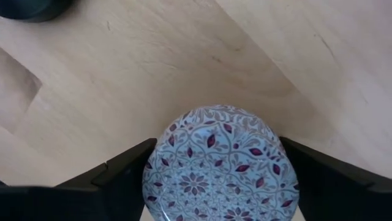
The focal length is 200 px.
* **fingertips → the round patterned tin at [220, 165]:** 4 centimetres
